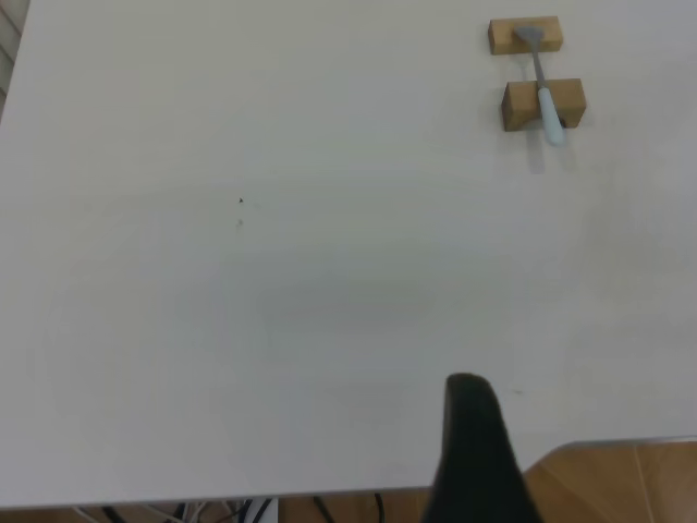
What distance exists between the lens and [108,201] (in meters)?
0.54

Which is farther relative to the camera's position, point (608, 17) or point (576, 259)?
point (608, 17)

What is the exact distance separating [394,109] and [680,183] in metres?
0.24

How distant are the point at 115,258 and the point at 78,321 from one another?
0.181 ft

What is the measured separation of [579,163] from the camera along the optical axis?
0.54 meters

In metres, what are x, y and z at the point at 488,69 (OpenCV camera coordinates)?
(0.116, -0.175, 0.586)

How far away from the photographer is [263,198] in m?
0.54

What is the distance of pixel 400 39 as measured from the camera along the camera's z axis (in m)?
0.60

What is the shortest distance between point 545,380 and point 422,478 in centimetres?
11.1

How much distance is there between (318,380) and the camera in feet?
1.57

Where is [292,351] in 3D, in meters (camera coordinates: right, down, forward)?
(-0.046, 0.060, 0.487)

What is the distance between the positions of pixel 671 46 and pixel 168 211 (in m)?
0.46

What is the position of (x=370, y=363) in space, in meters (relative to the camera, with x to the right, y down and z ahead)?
(0.011, 0.068, 0.482)

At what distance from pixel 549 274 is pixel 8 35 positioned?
20.86 inches

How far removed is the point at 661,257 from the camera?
509 mm

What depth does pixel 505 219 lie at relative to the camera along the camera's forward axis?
1.724ft

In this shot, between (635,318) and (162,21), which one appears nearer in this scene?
(635,318)

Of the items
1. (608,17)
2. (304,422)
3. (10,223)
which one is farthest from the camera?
(608,17)

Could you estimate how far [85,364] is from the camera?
488 millimetres

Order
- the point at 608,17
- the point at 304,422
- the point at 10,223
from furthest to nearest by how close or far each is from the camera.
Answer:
the point at 608,17, the point at 10,223, the point at 304,422

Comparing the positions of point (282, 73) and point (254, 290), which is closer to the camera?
point (254, 290)

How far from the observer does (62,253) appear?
20.63 inches

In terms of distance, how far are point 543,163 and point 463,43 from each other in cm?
14.0
